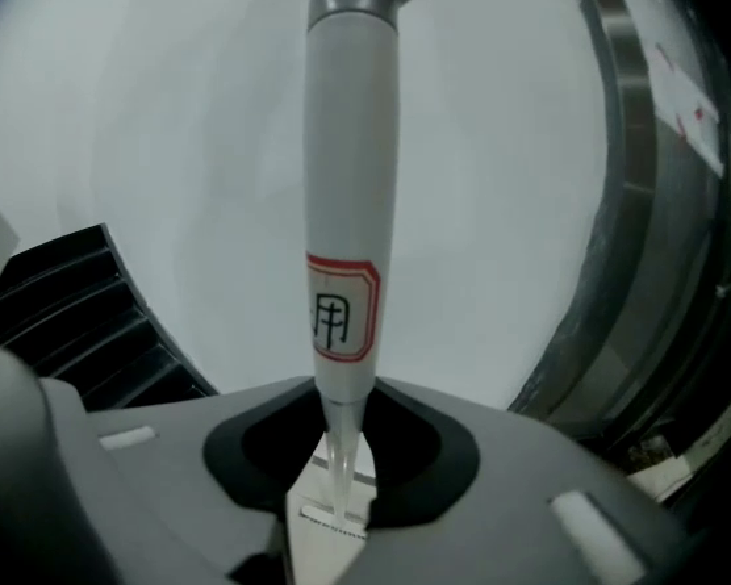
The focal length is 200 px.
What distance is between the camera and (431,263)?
26.8 cm

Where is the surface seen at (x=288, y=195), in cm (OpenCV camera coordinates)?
(-12.1, -15.4, 27.8)

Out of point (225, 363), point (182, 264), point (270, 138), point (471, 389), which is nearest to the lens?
point (270, 138)

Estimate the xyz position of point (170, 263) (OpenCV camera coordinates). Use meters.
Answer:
(-0.592, -0.080, 0.442)

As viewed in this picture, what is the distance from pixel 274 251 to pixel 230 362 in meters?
0.434

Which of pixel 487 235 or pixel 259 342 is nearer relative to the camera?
pixel 487 235

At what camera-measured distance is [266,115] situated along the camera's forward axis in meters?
0.226

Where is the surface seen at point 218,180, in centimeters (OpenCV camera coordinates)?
(-28.6, -21.8, 29.6)

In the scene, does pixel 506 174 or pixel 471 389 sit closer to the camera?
pixel 506 174

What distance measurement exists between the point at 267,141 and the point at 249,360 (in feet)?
1.733

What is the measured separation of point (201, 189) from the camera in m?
0.314

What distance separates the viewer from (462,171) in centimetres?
20.7

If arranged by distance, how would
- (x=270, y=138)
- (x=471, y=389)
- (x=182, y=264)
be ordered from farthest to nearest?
(x=182, y=264)
(x=471, y=389)
(x=270, y=138)

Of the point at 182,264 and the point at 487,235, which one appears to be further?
the point at 182,264

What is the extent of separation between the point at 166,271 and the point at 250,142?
1.753 feet

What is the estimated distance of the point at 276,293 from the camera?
36.6 cm

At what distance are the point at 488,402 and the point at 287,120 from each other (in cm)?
62.0

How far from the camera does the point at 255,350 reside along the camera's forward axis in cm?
46.2

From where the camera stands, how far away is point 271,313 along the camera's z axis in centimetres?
39.3

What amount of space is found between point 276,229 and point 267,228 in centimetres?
2.1

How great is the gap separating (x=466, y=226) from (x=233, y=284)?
46.0 centimetres

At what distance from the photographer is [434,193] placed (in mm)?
228

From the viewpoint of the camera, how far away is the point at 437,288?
0.281 m
